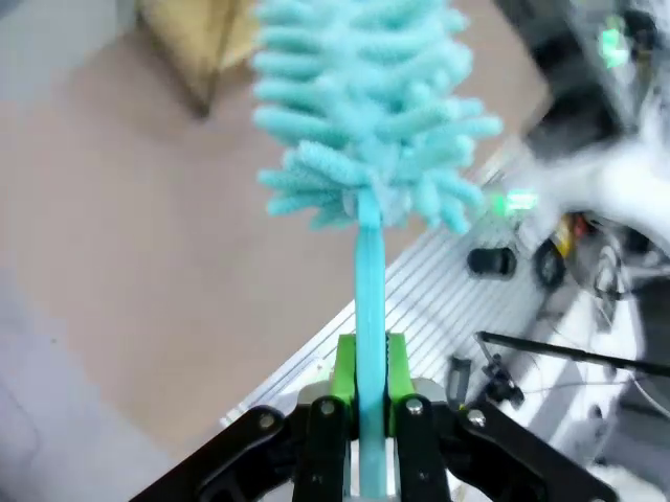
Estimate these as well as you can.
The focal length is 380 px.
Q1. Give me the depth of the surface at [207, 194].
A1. Approximately 544 millimeters

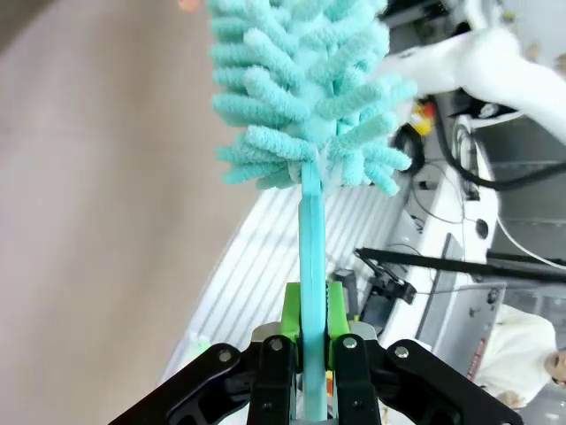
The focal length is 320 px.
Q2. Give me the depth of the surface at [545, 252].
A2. Approximately 1964 millimeters

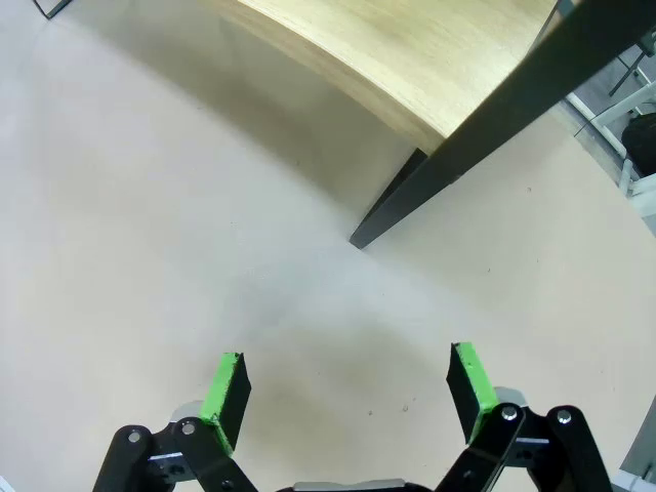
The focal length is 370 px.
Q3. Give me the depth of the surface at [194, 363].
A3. Approximately 239 millimeters

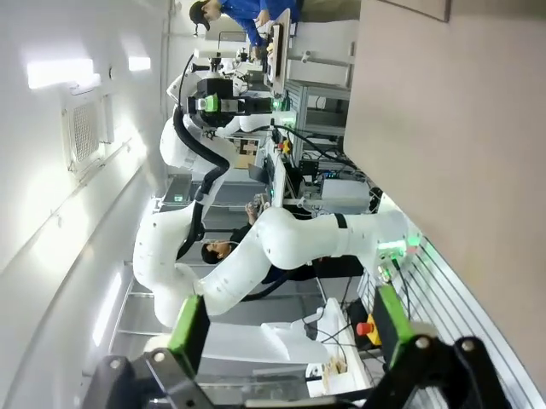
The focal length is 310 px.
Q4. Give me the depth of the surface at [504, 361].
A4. Approximately 403 millimeters

